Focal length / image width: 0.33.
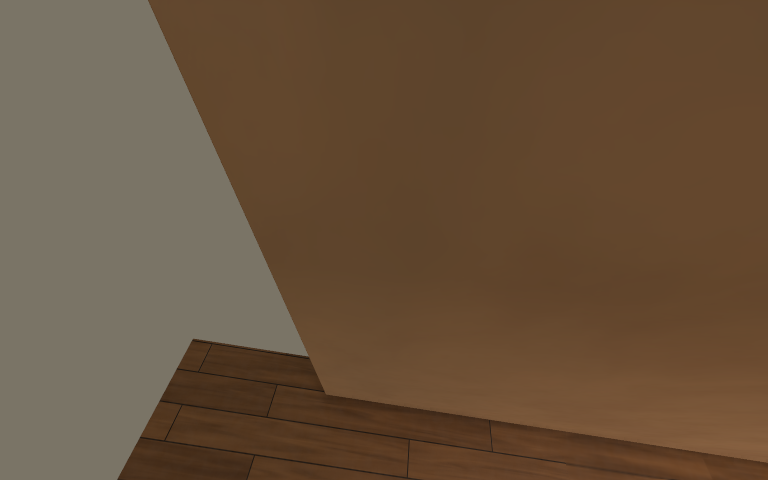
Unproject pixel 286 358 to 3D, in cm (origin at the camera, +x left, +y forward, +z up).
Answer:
(47.7, 134.5, -58.0)

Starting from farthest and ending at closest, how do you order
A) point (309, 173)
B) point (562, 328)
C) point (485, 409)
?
point (485, 409)
point (562, 328)
point (309, 173)

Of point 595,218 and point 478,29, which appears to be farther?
point 595,218

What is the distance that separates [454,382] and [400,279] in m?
0.567

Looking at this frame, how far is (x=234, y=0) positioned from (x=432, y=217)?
192 millimetres

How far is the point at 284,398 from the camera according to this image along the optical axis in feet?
4.085

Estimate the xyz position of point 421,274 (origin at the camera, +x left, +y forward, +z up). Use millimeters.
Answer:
(-45, 331, -42)

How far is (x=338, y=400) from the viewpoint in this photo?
1.262 meters

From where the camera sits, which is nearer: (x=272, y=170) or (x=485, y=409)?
(x=272, y=170)

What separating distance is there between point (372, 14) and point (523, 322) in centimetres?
41.1

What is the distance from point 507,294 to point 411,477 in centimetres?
119.8

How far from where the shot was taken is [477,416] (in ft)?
4.067

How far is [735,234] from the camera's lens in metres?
0.223

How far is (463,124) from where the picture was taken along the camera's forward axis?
17.8 centimetres

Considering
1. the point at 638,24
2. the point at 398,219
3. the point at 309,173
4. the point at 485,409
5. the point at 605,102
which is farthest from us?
the point at 485,409

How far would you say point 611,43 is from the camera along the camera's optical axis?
0.446 ft

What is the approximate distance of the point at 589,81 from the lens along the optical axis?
0.150 metres

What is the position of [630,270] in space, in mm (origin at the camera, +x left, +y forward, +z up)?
(-248, 276, -31)

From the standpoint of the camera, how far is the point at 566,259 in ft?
0.900

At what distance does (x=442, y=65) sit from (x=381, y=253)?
0.632 feet

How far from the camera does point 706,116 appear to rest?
0.514ft

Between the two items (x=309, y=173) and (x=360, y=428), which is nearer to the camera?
(x=309, y=173)

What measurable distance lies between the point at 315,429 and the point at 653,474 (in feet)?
4.938
